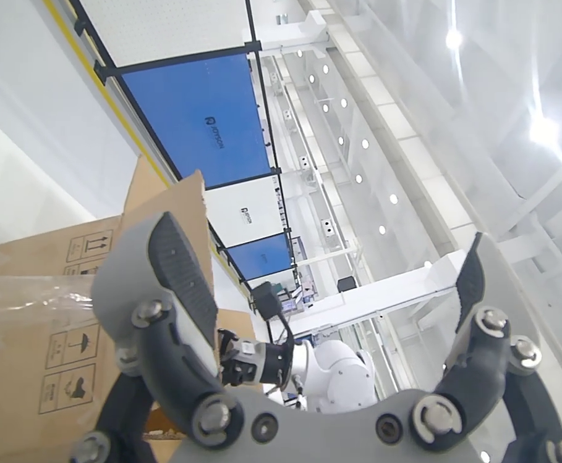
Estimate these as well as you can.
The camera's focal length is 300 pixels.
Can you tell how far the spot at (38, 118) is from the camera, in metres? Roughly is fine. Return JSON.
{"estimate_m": 1.50}
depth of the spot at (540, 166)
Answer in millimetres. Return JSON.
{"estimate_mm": 4291}
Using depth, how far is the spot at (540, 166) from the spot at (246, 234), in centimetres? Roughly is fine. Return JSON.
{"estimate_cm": 499}
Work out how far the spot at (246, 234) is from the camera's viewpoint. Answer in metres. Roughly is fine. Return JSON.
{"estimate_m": 4.47}
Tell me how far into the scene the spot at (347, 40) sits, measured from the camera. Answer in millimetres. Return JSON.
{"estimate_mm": 8382}
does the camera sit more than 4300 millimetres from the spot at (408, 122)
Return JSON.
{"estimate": true}
